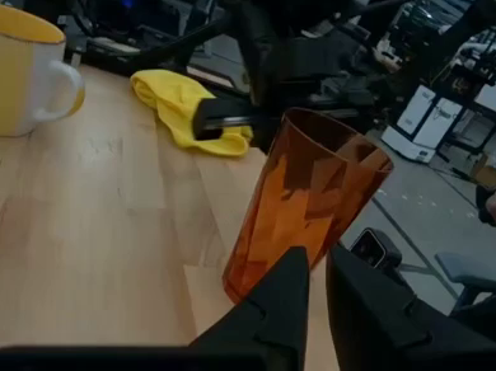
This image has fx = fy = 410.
(1) Quick check: is the end effector to the right of the pale handle at <60, 70>? (Y/N)
Solution: Y
(2) Which way, right or left, must a person slide the mug at <9, 67> in this image to put it in line with the gripper?
Solution: right
(3) fingertips short of the mug at <9, 67> after moving the gripper 10 centimeters forward? (Y/N)
Solution: Y
